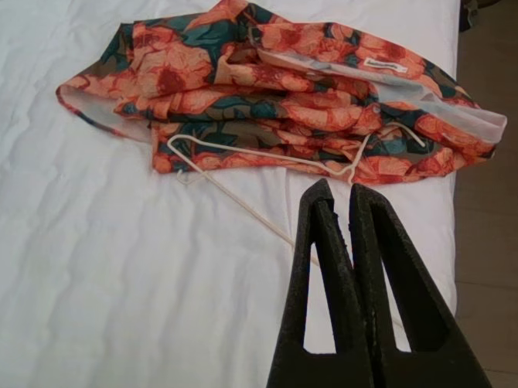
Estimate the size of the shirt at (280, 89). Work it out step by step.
Physical size ≈ 53.9 cm
Edge pixels: (70, 78), (472, 100)
Size in the image = √((472 − 70)² + (100 − 78)²) = 403 px
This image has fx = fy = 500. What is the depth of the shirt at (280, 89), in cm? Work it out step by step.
Distance from the camera = focal length × physical size ÷ size in the image = 500 × 53.9 ÷ 403 = 66.9 cm
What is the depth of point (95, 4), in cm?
76.3
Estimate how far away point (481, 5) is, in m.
1.59
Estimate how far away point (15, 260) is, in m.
0.57
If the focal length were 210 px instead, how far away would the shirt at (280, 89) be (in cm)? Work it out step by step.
Distance from the camera = focal length × physical size ÷ size in the image = 210 × 53.9 ÷ 403 = 28.1 cm
